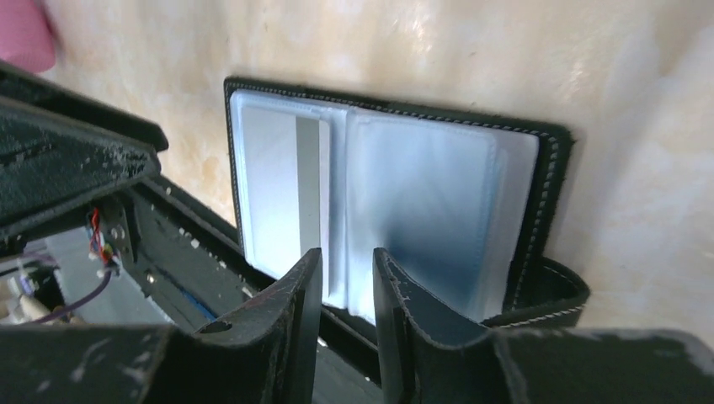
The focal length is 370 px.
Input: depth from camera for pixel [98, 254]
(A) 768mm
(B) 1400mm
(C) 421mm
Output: (C)
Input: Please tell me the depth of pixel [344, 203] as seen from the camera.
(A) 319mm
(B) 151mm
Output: (B)
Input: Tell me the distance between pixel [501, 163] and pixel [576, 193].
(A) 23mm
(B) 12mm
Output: (A)
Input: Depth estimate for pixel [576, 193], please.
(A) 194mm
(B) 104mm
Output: (B)
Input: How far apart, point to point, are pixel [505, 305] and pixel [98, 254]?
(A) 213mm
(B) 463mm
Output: (B)
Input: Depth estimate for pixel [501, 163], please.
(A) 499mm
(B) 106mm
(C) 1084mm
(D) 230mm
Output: (B)
